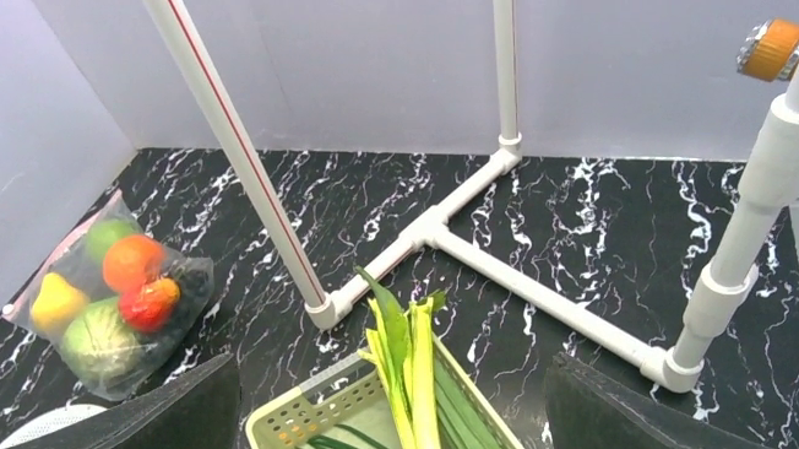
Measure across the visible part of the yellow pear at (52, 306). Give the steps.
True size ≈ 7.5 cm
Endpoints: (36, 327), (69, 284)
Size in the image = sqrt((69 - 36)^2 + (327 - 284)^2) = 54 px
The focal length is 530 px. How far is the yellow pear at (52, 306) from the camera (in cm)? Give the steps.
Distance = focal length * true size / size in the image = 530 * 7.5 / 54 = 73.6 cm
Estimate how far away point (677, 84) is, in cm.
67.2
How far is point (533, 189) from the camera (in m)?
0.768
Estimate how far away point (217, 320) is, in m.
0.731
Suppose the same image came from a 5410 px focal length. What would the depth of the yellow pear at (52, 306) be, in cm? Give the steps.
Distance = focal length * true size / size in the image = 5410 * 7.5 / 54 = 751.4 cm
